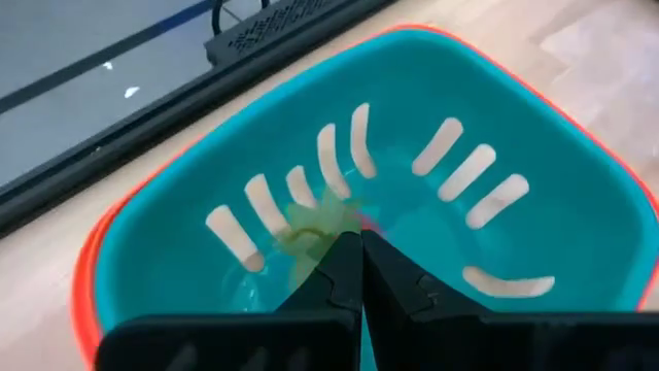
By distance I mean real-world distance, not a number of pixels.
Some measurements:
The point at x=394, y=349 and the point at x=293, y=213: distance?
approx. 0.160 m
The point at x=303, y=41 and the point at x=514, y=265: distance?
approx. 0.232 m
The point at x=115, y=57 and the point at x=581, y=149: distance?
approx. 1.663 m
